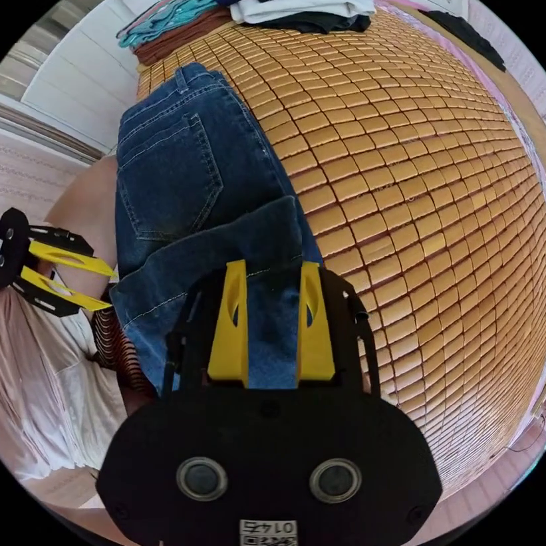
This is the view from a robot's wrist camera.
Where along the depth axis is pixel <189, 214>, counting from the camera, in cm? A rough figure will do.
18 cm
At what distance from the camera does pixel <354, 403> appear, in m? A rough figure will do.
0.05 m
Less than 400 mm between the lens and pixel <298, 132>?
Yep
